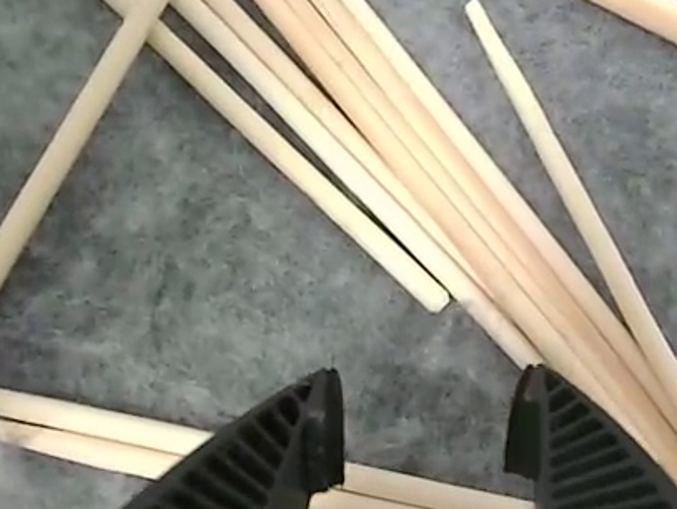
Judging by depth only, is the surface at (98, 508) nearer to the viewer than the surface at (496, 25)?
Yes.
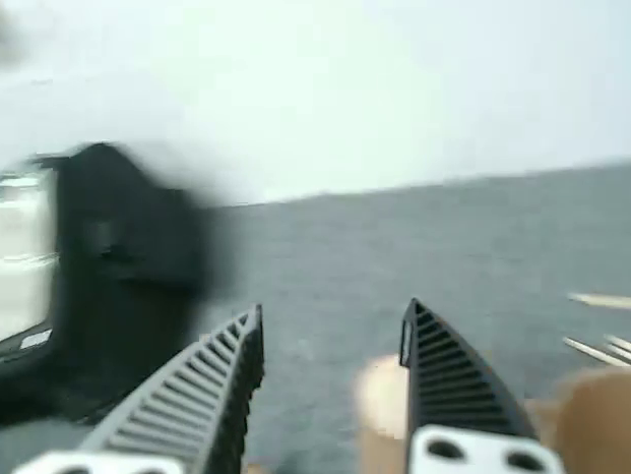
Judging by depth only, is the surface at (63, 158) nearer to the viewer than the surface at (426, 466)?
No.
